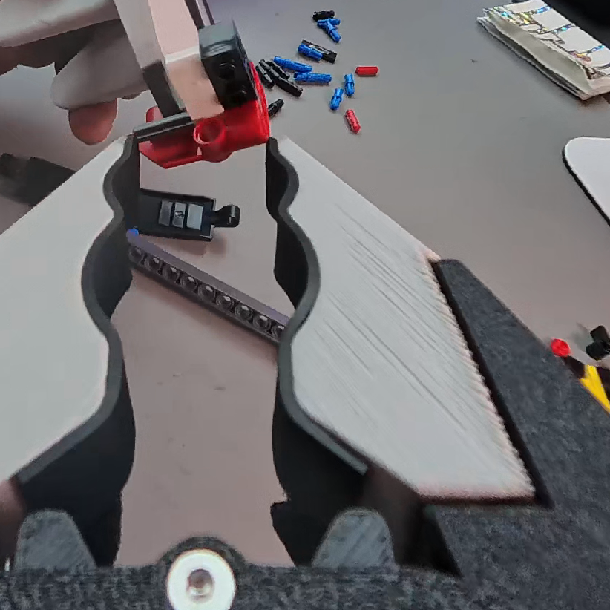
Input: Now find how far the surface at column 130, row 213 is from the surface at column 424, row 528. Use centimeters.
Output: 8.7 cm
Input: Determine whether the long grey beam at column 212, row 299 is located at a distance greater than 46 cm from the camera.
Output: no
Input: Is it the surface at column 29, row 220 or the surface at column 424, row 528 that's farther from the camera?
Output: the surface at column 29, row 220
